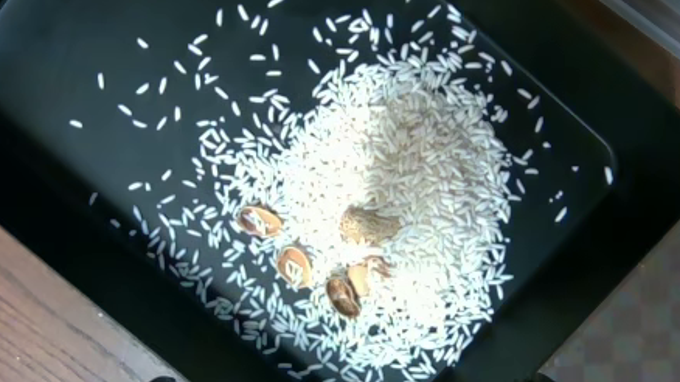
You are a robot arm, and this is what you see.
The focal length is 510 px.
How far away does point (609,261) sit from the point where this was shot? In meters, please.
0.188 meters
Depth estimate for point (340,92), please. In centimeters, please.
21.4 centimeters
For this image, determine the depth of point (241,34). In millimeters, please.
216 millimeters
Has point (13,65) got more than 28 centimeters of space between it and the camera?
no
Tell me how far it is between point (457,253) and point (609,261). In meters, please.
0.058 meters
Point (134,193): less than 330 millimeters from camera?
yes
